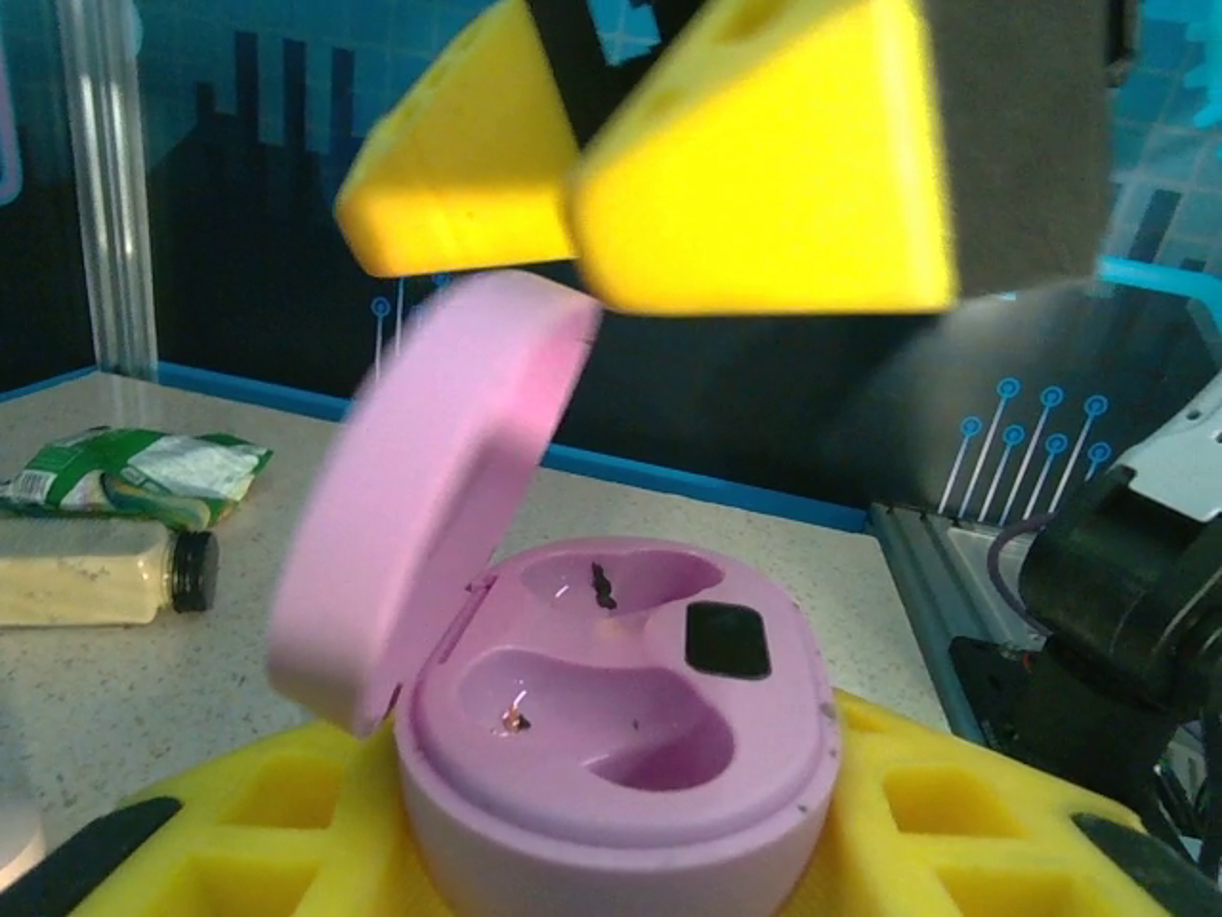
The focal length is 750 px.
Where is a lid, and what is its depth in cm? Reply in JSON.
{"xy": [413, 467], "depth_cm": 5.0}
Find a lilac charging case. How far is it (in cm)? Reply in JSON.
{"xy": [617, 736], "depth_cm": 6.3}
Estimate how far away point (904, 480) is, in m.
0.670
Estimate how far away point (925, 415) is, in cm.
64.6
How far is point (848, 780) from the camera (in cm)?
6.4
